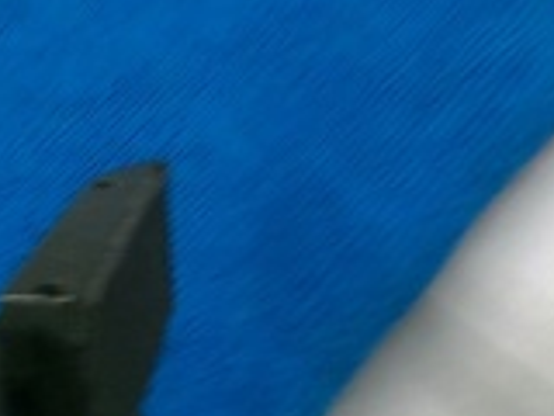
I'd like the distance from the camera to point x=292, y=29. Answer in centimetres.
around 18.1 cm
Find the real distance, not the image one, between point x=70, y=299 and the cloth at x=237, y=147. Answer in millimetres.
around 99 mm
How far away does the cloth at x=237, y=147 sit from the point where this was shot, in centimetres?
around 16.6 cm
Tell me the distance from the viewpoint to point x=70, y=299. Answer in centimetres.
around 7.0 cm
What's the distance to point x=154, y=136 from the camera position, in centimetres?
around 17.3 cm
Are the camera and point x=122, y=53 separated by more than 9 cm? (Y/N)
Y
